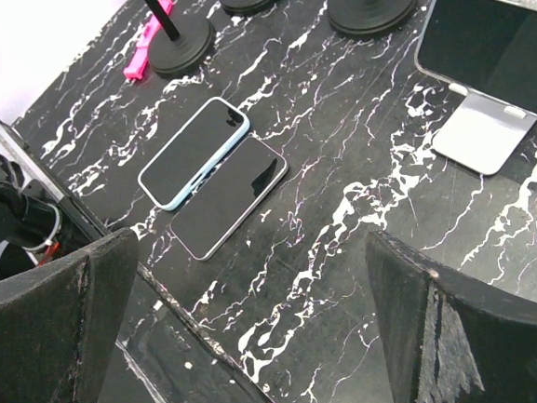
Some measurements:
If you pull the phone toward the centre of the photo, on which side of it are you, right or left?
left
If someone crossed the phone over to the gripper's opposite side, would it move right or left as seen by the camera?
left
